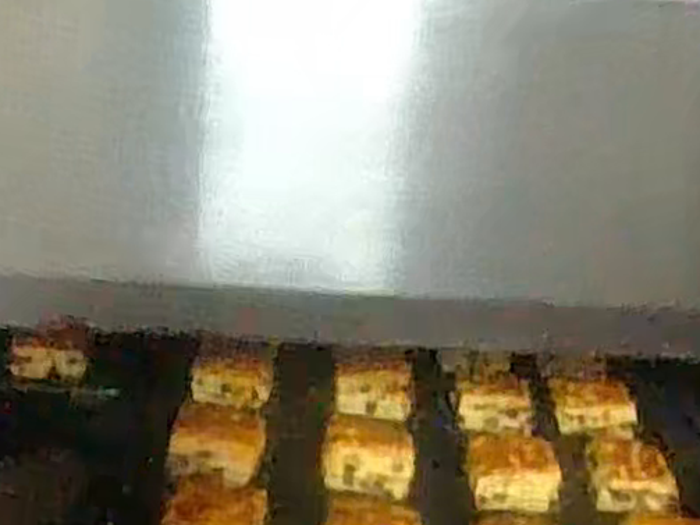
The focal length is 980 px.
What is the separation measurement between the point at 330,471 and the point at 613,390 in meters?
0.26

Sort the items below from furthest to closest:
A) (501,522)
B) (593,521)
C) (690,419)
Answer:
1. (690,419)
2. (593,521)
3. (501,522)

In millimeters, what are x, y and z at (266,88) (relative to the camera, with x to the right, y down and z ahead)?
(-68, -142, 801)

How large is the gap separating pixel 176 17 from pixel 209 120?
84 mm

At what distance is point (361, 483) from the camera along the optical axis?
67.4 cm

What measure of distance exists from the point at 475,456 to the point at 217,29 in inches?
15.15

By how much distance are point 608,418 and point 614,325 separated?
0.251ft

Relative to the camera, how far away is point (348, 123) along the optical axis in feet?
2.70

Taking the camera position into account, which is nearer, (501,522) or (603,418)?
(501,522)

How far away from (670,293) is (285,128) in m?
0.34

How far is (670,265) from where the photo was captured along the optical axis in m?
0.79

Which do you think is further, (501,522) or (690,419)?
(690,419)

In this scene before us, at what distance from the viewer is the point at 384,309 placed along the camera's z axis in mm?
846

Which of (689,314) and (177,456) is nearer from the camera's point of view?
(177,456)

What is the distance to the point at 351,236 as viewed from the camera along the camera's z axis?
2.760 feet

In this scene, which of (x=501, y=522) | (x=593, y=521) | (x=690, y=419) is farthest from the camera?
(x=690, y=419)

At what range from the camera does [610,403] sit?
2.609ft

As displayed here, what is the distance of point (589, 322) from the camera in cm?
81.8

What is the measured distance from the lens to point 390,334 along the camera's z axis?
84.7 centimetres

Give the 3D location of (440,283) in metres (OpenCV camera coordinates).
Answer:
(0.078, 0.018, 0.846)

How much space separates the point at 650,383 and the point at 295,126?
1.163 feet

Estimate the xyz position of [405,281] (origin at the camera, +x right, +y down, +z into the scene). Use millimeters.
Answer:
(48, 17, 845)

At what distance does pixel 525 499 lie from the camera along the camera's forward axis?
674 millimetres
